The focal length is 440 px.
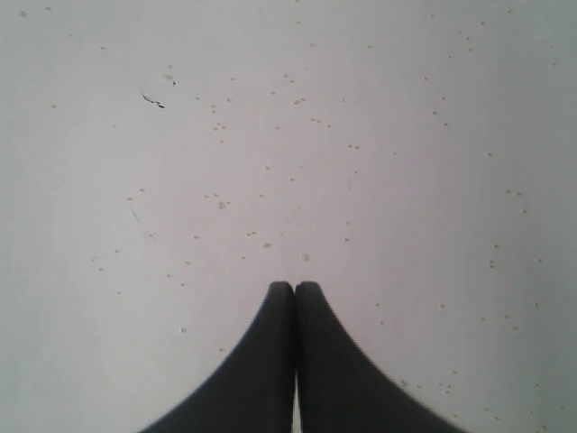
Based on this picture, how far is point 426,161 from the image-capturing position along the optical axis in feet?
0.897

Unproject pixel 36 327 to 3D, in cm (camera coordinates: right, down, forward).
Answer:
(-14.7, 7.7, 26.4)

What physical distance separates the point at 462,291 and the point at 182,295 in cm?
17.0

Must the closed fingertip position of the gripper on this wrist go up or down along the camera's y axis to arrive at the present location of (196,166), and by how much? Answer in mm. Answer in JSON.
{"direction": "up", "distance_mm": 50}

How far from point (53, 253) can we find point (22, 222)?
0.026 metres

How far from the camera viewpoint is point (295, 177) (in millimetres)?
271

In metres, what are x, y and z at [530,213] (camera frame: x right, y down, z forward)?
(0.150, 0.010, 0.275)

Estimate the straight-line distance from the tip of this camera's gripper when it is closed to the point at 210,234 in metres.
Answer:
0.157

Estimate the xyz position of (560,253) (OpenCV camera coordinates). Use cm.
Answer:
(16.8, 3.5, 27.5)

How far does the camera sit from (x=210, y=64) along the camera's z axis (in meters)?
0.269

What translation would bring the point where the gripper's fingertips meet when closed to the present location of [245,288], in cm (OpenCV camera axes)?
(-2.7, 2.4, 14.9)

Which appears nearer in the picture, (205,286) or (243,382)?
(243,382)

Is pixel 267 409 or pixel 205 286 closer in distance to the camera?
pixel 267 409

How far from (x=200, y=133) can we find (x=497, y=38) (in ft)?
0.626

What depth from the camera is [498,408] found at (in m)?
0.273

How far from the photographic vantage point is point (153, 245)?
0.876 feet

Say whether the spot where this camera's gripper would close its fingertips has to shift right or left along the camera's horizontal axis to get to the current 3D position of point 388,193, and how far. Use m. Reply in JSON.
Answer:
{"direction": "right", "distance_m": 0.060}

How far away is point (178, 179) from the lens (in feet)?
0.880

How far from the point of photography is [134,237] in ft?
0.875

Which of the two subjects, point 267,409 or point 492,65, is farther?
point 492,65

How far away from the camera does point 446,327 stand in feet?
0.894

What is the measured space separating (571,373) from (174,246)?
0.835 feet

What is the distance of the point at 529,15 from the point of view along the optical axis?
276 millimetres

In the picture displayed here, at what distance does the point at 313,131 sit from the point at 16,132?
0.176 meters
